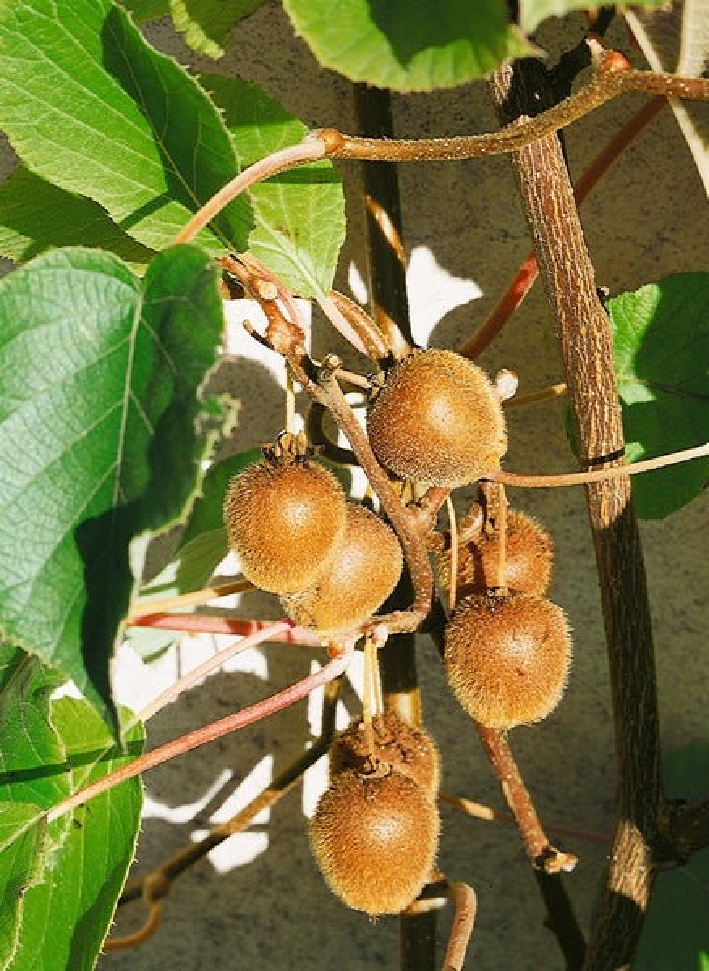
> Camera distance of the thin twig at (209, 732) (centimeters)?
approximately 59.6 cm
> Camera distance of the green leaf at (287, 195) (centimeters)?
approximately 61.0 cm
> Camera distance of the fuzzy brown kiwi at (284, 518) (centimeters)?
approximately 56.0 cm
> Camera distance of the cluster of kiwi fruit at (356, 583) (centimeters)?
approximately 58.7 cm
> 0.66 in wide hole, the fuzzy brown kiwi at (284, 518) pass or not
no
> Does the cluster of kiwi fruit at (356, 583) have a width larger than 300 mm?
no
